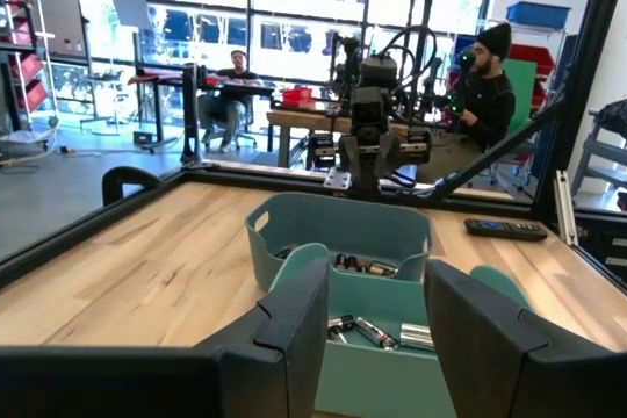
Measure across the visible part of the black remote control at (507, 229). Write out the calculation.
Actual size ≈ 13.3 cm
Edge pixels: (465, 225), (547, 234)
Size in pixels = √((547 - 465)² + (234 - 225)²) = 82 px
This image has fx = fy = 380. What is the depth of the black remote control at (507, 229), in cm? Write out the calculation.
Depth = focal length × actual size / size in pixels = 380 × 13.3 / 82 = 61.6 cm
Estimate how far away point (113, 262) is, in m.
0.394
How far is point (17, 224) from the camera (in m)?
2.065
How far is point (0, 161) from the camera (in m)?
2.793
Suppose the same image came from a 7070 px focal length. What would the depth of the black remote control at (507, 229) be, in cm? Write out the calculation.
Depth = focal length × actual size / size in pixels = 7070 × 13.3 / 82 = 1146.7 cm
